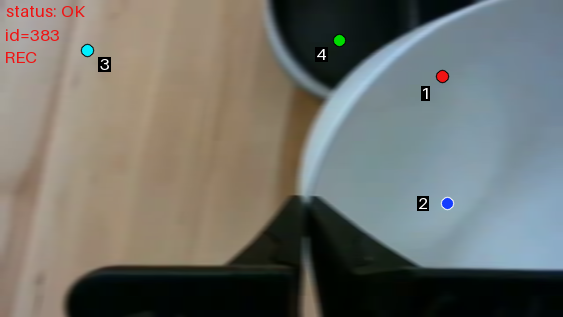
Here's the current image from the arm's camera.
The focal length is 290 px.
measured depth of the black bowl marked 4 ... 0.276 metres
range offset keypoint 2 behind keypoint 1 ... 0.027 metres
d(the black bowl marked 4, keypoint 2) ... 0.193 metres
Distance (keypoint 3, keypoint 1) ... 0.310 metres
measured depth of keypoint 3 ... 0.275 metres
